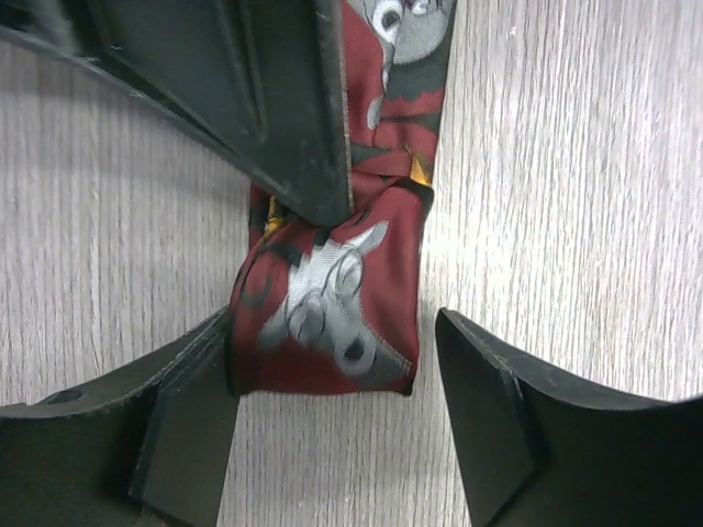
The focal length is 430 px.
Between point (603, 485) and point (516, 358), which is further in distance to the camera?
point (516, 358)

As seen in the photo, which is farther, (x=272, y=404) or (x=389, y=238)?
(x=272, y=404)

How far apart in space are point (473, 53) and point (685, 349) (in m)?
0.143

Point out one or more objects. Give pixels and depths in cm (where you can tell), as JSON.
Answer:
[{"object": "table", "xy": [571, 165], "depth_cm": 16.3}, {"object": "dark red tie", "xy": [363, 275]}]

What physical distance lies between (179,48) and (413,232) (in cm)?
7.3

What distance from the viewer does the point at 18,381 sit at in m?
0.155

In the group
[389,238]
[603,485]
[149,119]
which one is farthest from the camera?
[149,119]

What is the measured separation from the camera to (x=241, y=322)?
116 mm

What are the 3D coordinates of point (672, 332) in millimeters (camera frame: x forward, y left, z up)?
(169, -127, -26)

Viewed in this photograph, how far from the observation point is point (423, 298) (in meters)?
0.162

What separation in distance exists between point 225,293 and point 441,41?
12.1cm

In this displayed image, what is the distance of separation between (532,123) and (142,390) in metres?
0.154

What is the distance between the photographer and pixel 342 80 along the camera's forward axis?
0.329ft

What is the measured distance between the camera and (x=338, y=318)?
111mm

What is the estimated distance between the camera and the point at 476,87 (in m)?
0.159

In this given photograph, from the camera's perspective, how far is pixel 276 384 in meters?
0.119

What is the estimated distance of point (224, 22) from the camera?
94mm

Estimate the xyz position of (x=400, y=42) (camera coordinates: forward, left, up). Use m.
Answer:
(0.154, -0.017, 0.081)
